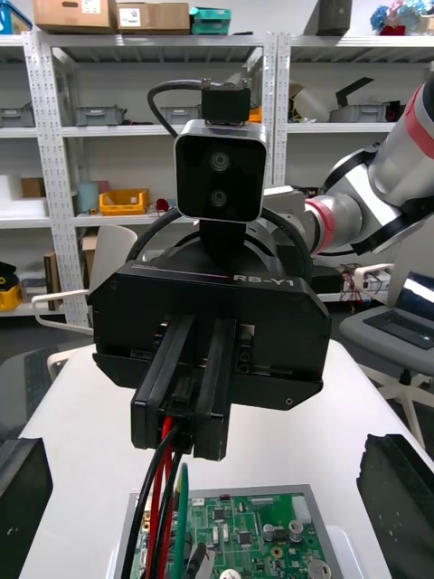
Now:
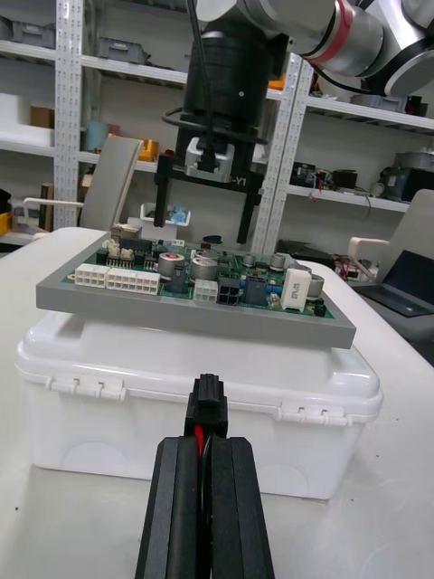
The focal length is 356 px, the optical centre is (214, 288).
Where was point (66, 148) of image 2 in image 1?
[61, 217]
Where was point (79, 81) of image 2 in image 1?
[62, 152]
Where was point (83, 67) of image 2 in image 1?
[64, 138]
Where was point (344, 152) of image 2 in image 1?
[332, 165]
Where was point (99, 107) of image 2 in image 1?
[85, 165]
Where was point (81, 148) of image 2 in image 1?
[76, 213]
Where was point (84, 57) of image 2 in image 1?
[64, 129]
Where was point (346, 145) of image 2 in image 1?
[333, 157]
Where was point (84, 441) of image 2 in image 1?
out of view
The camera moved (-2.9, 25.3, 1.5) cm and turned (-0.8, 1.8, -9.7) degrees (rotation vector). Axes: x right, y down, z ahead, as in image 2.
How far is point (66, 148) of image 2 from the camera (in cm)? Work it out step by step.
Match in image 1: (61, 217)
Lens distortion: small
Without the rotation = (61, 217) rotated by (0.8, -1.8, 9.7) degrees = (62, 185)
Shift in y = 185 - 148 = 37 px
Pixels from centre = 185 - 288 = -103 px
Depth = (focal length × move down - pixels from centre × move ahead) / shift = (356 × 25.3 - (-103) × 1.5) / 37 = (9006.8 - (-154.5)) / 37 = 9161.3 / 37 = 247.6 cm
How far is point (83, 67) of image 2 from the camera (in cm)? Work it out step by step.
Match in image 1: (64, 138)
Lens distortion: small
Without the rotation = (64, 138) rotated by (0.8, -1.8, 9.7) degrees = (78, 106)
Shift in y = 106 - 67 = 39 px
Pixels from centre = 106 - 288 = -182 px
Depth = (focal length × move down - pixels from centre × move ahead) / shift = (356 × 25.3 - (-182) × 1.5) / 39 = (9006.8 - (-273)) / 39 = 9279.8 / 39 = 237.9 cm
